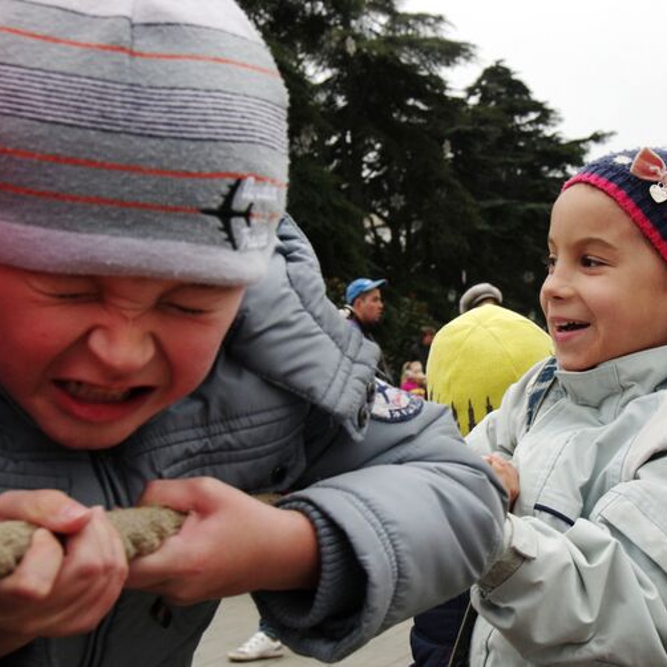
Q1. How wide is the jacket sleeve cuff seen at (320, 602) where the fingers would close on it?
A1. 96 millimeters

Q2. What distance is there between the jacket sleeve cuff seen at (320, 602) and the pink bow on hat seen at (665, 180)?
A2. 590 millimeters

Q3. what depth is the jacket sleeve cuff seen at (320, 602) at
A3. 965 millimeters

